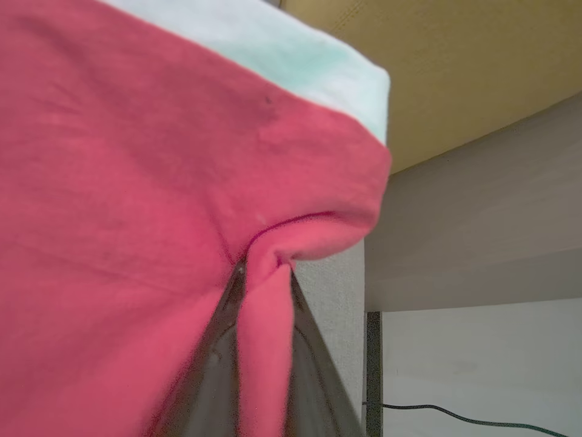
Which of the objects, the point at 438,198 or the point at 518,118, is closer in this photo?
the point at 518,118

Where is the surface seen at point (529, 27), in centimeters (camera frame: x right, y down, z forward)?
(24.0, -19.3, 32.9)

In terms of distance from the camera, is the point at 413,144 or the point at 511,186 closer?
the point at 511,186

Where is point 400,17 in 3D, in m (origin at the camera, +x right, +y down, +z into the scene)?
(0.111, -0.206, 0.331)

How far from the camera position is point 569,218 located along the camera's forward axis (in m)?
0.39

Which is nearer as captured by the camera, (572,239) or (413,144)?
(572,239)

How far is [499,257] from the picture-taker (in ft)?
1.41

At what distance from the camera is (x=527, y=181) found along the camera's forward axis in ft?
1.39

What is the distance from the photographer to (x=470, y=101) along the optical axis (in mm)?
411

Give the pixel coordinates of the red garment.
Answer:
(51, 182)

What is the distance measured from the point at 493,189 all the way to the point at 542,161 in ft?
0.20

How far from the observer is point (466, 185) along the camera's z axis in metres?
0.47

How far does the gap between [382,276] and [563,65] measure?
35.4 centimetres

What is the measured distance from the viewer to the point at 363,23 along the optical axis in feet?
1.13

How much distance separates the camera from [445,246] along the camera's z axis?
476 millimetres

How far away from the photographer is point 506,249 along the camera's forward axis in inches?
16.73

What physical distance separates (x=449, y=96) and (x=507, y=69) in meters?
0.06

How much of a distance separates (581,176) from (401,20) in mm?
288
